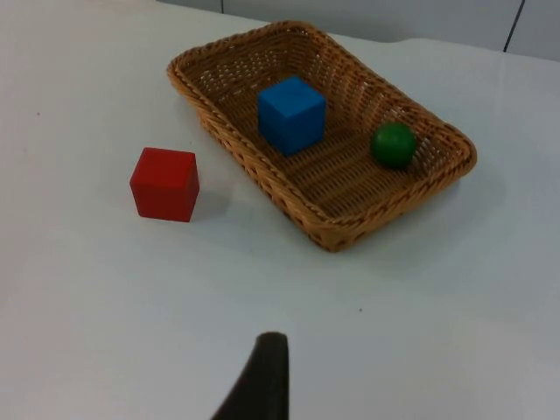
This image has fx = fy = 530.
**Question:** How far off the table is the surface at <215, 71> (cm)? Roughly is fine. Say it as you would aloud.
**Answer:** Four centimetres.

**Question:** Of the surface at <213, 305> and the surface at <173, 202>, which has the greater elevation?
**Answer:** The surface at <173, 202>.

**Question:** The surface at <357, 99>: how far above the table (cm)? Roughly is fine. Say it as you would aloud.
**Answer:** Three centimetres.

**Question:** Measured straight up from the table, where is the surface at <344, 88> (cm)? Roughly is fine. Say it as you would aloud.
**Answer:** Three centimetres.

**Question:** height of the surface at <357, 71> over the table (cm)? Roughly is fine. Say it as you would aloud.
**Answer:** Five centimetres.

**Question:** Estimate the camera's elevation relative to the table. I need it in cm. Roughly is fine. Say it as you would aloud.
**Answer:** Thirty-nine centimetres.

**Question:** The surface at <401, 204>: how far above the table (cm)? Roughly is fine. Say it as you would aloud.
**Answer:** Six centimetres.

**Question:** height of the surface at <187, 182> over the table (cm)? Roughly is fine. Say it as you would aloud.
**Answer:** Four centimetres.

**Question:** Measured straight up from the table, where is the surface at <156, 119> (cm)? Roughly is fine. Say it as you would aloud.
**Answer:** Zero centimetres.

